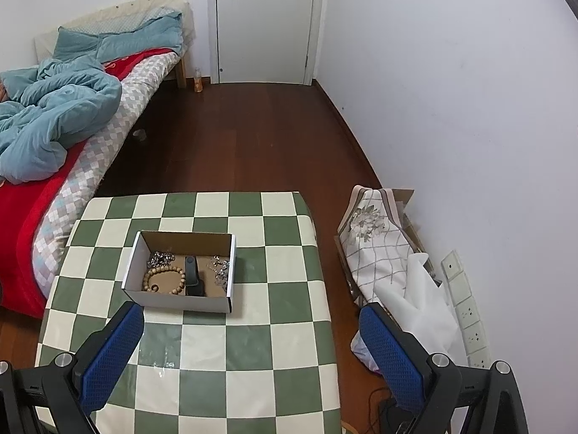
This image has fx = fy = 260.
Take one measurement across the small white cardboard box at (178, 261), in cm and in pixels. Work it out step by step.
True size ≈ 13.8 cm
Edge pixels: (176, 309), (180, 232)
Size in the image = sqrt((180 - 176)^2 + (309 - 232)^2) = 77 px
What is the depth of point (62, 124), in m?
0.527
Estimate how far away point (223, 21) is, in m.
1.650
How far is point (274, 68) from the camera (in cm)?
204.6
